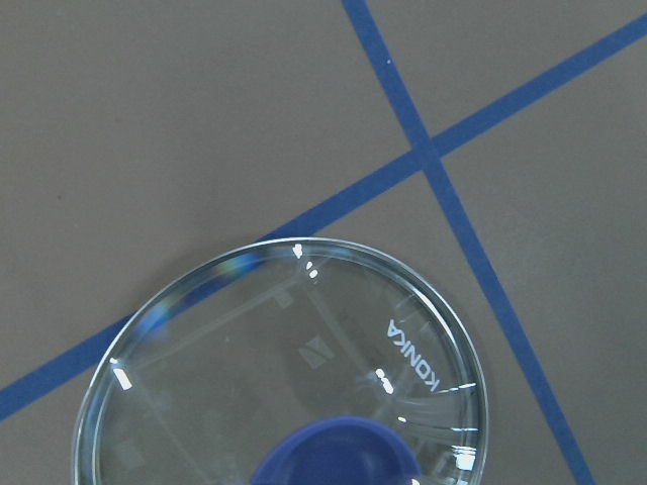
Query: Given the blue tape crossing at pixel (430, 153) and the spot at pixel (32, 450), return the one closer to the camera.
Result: the spot at pixel (32, 450)
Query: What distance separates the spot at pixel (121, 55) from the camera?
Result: 0.178 m
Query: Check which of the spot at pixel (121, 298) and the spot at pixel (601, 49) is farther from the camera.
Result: the spot at pixel (601, 49)
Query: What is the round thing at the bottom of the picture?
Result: A clear lid with a blue knob
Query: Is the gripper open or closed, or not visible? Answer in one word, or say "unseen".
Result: Unseen
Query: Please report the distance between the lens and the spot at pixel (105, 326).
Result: 0.182 m
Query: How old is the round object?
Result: Can't tell from the photo
